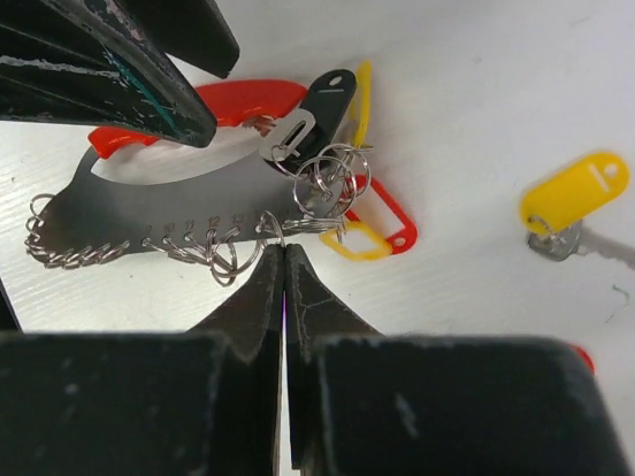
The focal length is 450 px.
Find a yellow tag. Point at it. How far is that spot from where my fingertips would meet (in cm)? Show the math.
Where the fingertips would meet: pixel (285, 252), depth ≈ 14.9 cm
Yellow tag: pixel (596, 179), depth ≈ 19.6 cm
Ahead = object depth - fingertip depth = 19.6 - 14.9 = 4.7 cm
Right of the fingertips ≈ 13.6 cm
Down from the fingertips ≈ -2.6 cm
Distance = sqrt(ahead^2 + right^2 + down^2) = sqrt(4.7^2 + 13.6^2 + (-2.6)^2) = 14.6 cm
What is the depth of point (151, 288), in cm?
24.3
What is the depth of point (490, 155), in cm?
20.5
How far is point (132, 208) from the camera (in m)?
0.20
